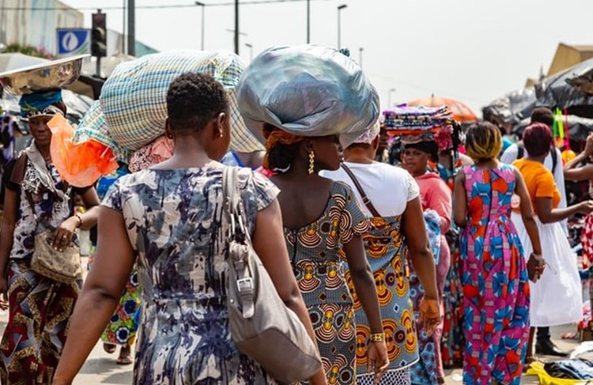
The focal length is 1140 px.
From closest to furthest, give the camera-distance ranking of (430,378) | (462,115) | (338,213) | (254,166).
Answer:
(338,213) < (254,166) < (430,378) < (462,115)

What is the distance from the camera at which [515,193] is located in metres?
7.48

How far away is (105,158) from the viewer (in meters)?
5.52

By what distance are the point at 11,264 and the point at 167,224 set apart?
322 cm

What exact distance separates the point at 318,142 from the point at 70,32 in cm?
2354

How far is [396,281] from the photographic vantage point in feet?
18.1

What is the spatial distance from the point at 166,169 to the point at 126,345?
5.34m

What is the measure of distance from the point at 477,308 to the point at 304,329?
4426mm

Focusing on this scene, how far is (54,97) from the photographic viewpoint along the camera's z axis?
21.2ft

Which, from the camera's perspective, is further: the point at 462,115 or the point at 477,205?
the point at 462,115

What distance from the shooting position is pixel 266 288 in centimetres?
329

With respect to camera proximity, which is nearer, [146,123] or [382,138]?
[146,123]

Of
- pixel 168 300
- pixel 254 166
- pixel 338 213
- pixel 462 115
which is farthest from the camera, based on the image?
pixel 462 115

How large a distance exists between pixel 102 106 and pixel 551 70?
1745 inches

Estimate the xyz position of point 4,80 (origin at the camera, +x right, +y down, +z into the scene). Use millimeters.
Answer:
(-1640, -630, 6383)

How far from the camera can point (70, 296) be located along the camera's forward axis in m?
6.48

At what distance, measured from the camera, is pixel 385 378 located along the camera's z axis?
17.6 feet

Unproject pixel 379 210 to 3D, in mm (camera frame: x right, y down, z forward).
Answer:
(394, 87, 5418)

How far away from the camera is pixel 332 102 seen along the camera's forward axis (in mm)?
4469

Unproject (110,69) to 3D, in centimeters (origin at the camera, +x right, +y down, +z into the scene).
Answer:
(-356, -236, 2175)

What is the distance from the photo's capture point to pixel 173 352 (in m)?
3.36

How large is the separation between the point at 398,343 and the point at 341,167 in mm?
887

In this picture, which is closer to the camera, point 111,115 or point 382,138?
point 111,115
